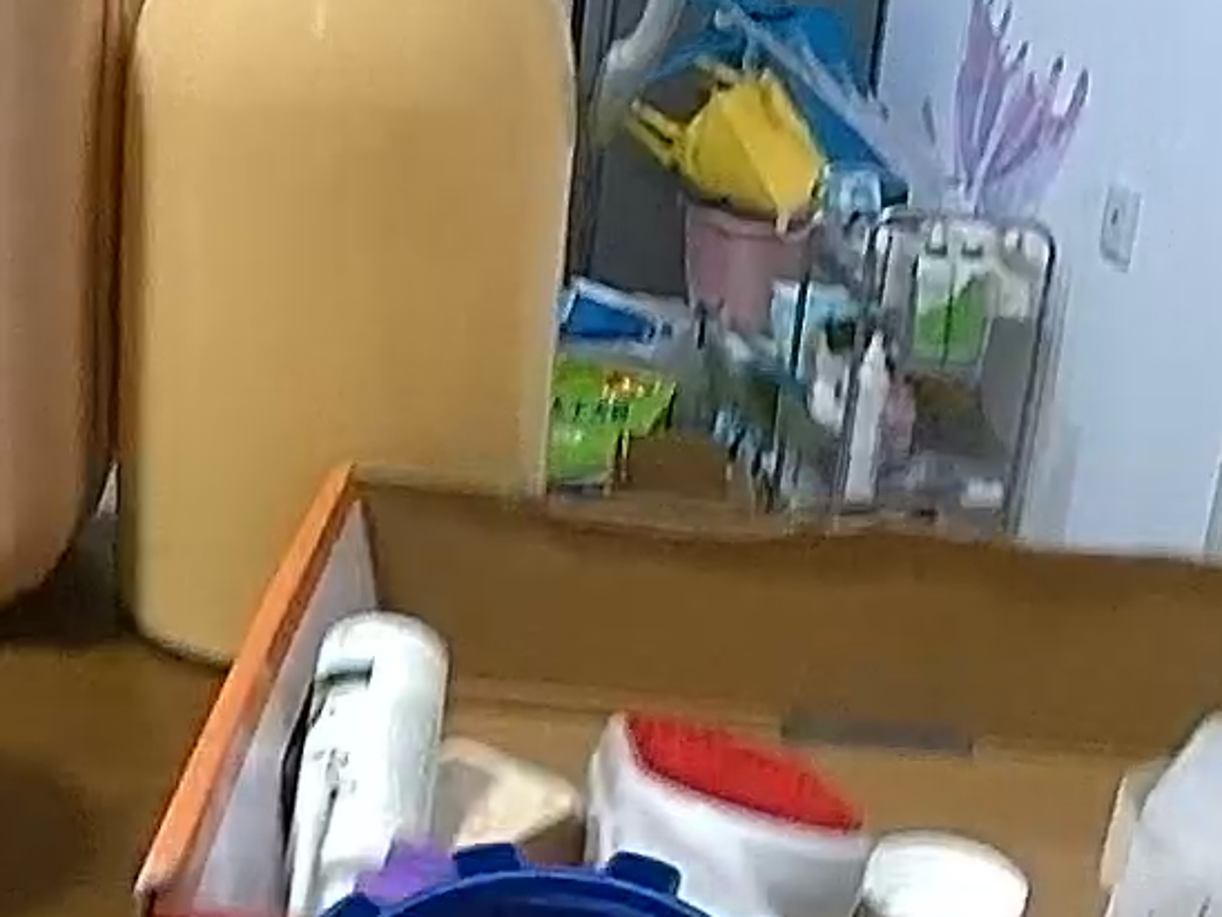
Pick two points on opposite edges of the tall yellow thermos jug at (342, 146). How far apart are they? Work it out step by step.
Real size ≈ 13.2 cm
Edges: (131, 113), (567, 182)
Apparent size = √((567 − 131)² + (182 − 113)²) = 441 px
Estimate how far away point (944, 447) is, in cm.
212.2
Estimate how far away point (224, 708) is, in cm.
32.3
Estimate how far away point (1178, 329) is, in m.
1.705
